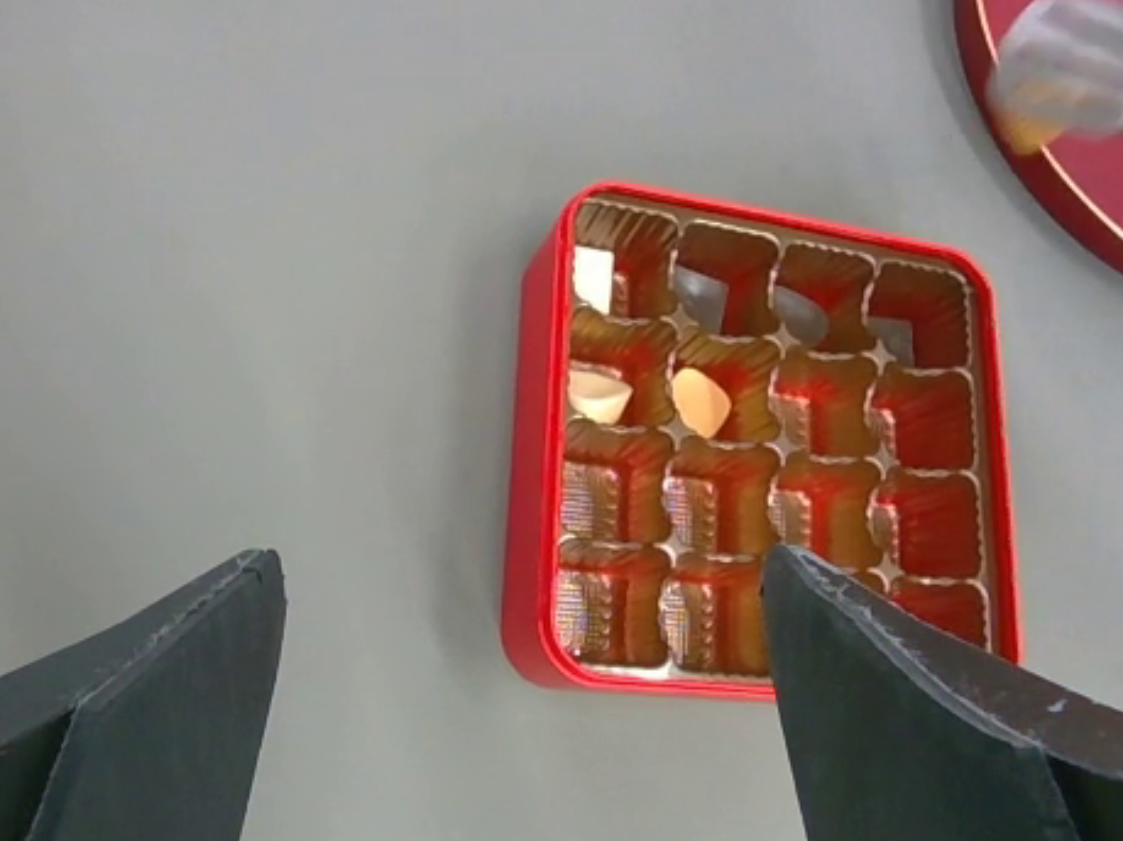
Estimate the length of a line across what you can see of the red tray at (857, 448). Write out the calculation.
Physical span ≈ 19.3 cm
Edges: (514, 431), (1004, 461)
Apparent span = √((1004 − 514)² + (461 − 431)²) = 491 px
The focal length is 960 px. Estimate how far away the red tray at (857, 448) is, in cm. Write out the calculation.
Depth = focal length × physical span ÷ apparent span = 960 × 19.3 ÷ 491 = 37.7 cm
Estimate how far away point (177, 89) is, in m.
0.379
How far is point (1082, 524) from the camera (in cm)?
44.2
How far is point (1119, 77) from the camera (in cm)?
33.3
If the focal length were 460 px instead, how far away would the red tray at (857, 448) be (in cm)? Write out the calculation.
Depth = focal length × physical span ÷ apparent span = 460 × 19.3 ÷ 491 = 18.1 cm
